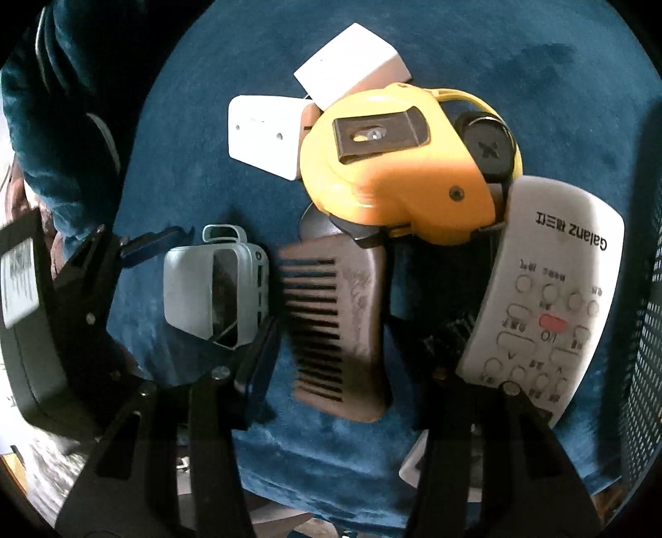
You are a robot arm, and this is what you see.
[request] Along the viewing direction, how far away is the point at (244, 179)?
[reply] 141 mm.
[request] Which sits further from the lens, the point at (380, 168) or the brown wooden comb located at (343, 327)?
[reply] The brown wooden comb located at (343, 327).
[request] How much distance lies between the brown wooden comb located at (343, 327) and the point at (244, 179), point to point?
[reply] 102 mm.
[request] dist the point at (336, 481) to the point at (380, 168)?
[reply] 167 mm.
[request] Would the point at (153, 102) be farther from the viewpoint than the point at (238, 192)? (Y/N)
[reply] Y.
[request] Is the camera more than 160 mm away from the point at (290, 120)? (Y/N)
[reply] N.
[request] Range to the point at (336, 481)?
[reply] 112 mm.
